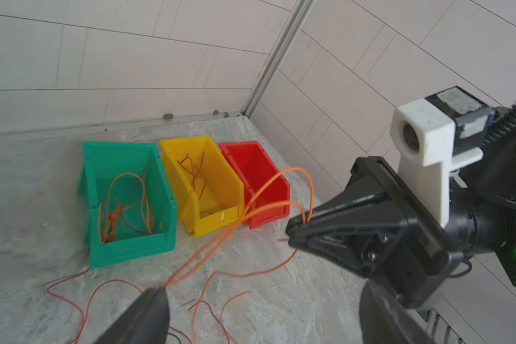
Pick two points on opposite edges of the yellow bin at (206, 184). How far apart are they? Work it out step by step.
Actual size ≈ 18.0 cm
Opposite edges: (193, 137), (217, 228)
Size in pixels = √((217 - 193)² + (228 - 137)²) = 94 px
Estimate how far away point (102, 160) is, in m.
0.492
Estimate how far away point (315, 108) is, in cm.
83.4
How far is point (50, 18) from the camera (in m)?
0.469
